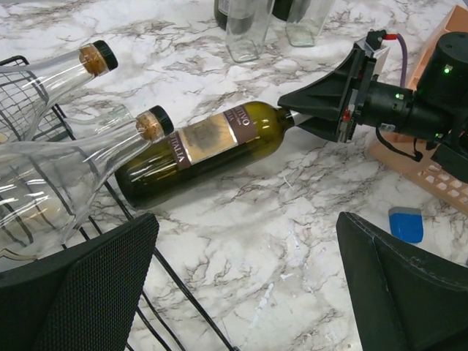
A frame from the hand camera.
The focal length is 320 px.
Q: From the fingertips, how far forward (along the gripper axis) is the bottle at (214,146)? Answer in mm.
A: 185mm along the approach axis.
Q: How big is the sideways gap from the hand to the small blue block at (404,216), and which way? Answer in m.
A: From here, 0.217m to the right.
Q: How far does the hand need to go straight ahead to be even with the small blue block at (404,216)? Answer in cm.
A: Roughly 17.2cm ahead of the tips.
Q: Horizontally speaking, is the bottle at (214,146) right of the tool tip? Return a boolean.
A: false
